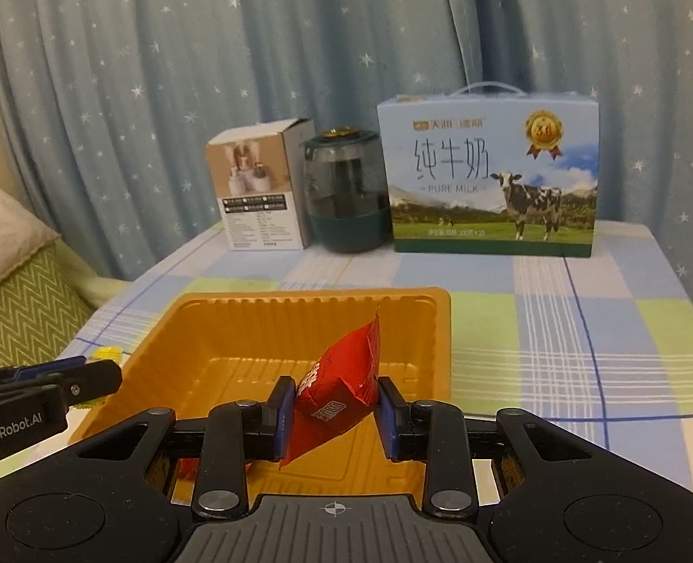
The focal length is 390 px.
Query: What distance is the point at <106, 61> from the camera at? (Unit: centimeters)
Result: 79.0 centimetres, roughly.
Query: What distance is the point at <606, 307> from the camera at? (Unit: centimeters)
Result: 36.1 centimetres, roughly.
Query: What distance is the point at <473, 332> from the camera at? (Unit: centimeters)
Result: 37.5 centimetres, roughly.
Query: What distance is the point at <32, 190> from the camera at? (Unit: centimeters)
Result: 105.1 centimetres, roughly.
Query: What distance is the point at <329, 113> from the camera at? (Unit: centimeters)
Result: 70.5 centimetres, roughly.
